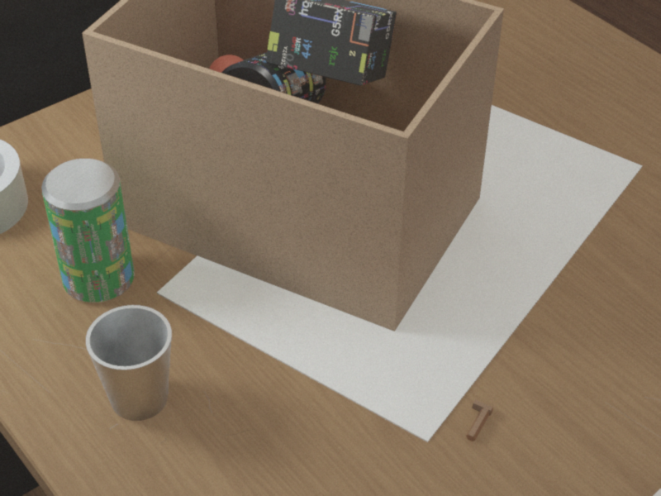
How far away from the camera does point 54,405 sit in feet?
3.235

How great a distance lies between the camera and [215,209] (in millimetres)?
1054

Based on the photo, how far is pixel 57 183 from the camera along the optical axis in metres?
1.002

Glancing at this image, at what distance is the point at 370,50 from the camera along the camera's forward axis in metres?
0.999

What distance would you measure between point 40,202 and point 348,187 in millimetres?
367

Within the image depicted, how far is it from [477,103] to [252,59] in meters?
0.202

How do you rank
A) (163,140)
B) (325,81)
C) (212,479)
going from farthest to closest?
1. (325,81)
2. (163,140)
3. (212,479)

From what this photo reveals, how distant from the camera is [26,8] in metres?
1.363

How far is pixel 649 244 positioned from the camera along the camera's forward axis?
1129mm

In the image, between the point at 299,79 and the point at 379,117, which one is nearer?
the point at 299,79

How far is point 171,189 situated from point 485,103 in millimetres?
295

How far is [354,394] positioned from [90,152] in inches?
16.43

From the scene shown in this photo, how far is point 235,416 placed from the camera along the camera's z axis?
979mm

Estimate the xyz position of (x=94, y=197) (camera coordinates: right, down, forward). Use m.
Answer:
(-0.198, -0.042, 0.989)

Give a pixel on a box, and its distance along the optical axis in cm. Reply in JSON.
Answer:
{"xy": [331, 39], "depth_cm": 100.1}

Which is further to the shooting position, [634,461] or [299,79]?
[299,79]

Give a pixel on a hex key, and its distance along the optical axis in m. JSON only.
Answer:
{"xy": [479, 419], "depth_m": 0.969}

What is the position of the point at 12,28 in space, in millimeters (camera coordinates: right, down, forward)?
(-369, -255, 1366)

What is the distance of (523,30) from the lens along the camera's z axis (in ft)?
4.546
